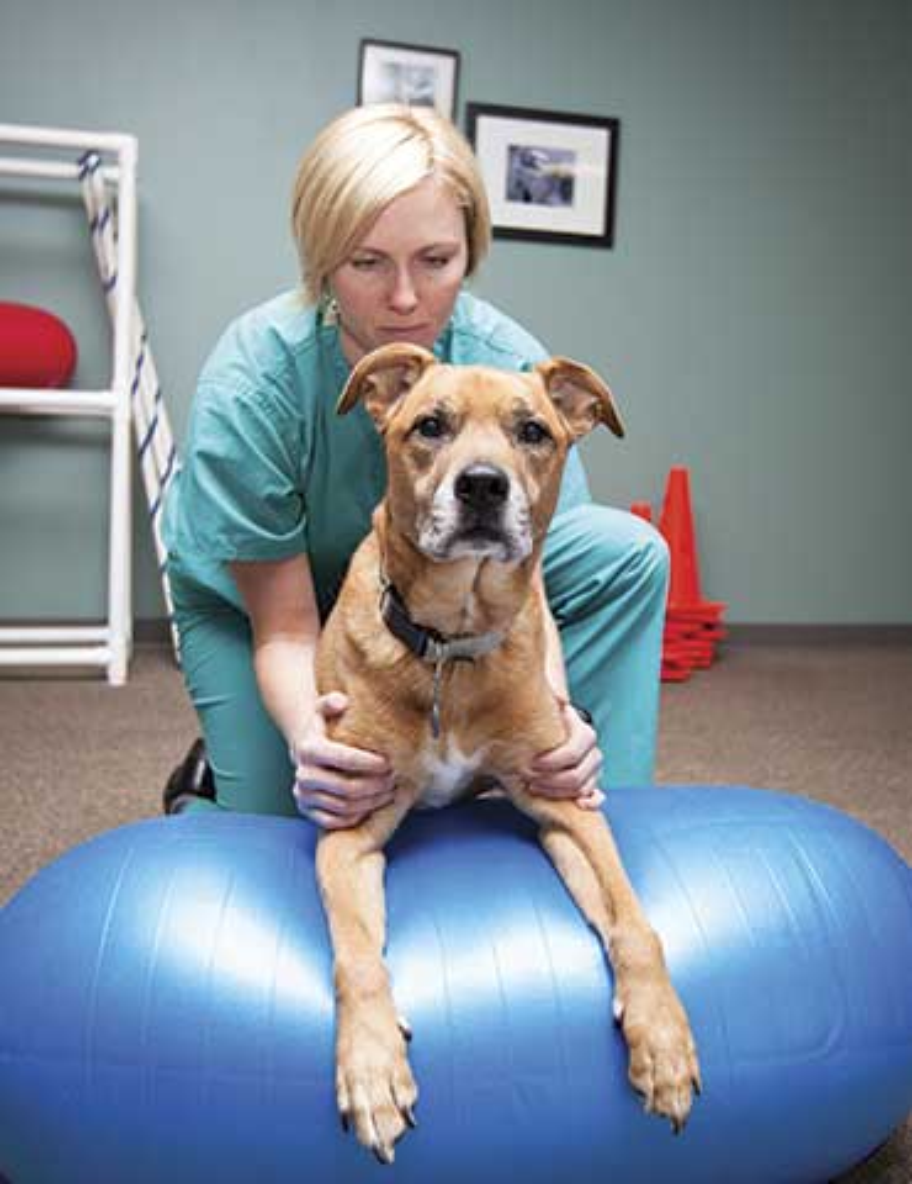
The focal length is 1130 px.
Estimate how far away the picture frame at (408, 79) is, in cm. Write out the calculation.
Edge pixels: (357, 70), (458, 84)
True span ≈ 38.1 cm
Span in pixels = √((458 - 357)² + (84 - 70)²) = 102 px
Distance = focal length · true span / span in pixels = 1130 · 38.1 / 102 = 422.1 cm
